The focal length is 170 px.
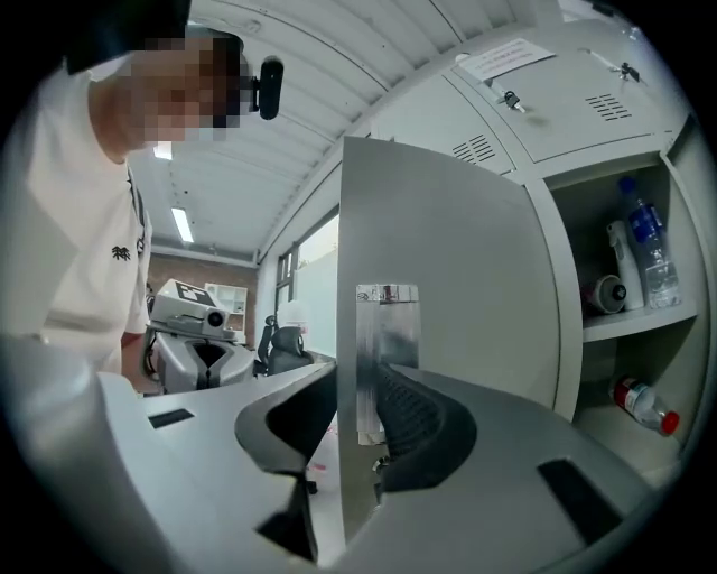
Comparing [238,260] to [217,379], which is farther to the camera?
[238,260]

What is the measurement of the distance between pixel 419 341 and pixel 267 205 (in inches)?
116.47

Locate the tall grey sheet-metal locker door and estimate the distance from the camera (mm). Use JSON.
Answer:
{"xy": [448, 259], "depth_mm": 123}

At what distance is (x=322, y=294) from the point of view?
2.140 m

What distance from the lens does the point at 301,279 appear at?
271.6cm

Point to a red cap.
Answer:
(670, 424)

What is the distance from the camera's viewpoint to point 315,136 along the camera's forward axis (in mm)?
1330

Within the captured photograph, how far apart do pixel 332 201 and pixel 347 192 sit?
2.176 metres

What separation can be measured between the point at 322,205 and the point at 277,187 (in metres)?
0.680

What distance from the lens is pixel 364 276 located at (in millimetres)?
117

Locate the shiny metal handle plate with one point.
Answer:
[387, 326]

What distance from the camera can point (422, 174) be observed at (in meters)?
0.133

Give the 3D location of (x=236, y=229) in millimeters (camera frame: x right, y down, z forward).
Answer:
(-2406, -1073, 2850)

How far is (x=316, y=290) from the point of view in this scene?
2.272 m

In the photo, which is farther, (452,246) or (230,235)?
(230,235)

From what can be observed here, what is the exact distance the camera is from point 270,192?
2.056 m

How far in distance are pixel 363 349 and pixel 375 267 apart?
0.057 meters

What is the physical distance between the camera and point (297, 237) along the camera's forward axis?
2951mm

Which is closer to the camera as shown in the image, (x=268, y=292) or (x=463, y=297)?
(x=463, y=297)

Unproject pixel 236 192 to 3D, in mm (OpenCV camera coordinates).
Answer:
(-1721, -1293, 1923)
